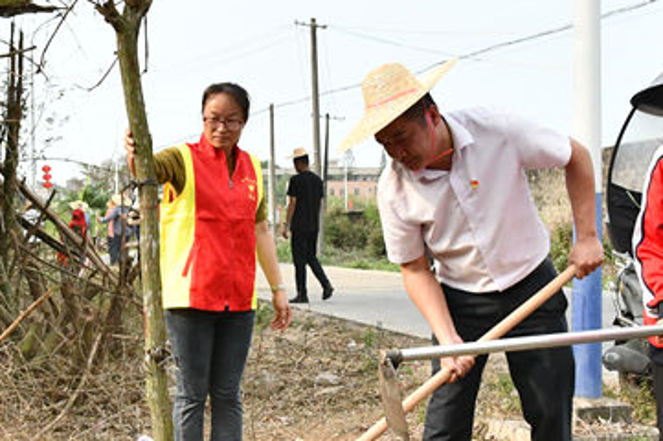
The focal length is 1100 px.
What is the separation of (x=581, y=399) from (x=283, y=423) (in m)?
1.73

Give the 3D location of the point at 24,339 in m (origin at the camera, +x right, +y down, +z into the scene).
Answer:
(-1.83, 0.71, 6.45)

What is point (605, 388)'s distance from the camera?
7.05 meters

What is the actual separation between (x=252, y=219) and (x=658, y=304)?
189cm

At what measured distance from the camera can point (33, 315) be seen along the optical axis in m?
6.66

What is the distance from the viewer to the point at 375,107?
3575 mm

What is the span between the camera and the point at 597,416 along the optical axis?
5.71 meters

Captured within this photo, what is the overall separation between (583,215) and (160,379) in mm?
1586

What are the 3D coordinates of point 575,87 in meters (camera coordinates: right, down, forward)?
(1.35, -0.73, 6.32)

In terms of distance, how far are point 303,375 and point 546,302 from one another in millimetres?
4093

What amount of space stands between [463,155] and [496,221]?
251mm

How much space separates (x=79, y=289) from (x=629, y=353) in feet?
11.0

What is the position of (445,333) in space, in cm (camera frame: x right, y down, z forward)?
(39, 39, 377)

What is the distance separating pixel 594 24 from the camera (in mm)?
6349

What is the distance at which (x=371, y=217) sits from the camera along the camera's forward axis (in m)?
29.0

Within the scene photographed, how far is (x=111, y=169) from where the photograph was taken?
6.58 m

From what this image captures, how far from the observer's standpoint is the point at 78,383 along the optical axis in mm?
6534

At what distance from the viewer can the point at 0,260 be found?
6767 millimetres
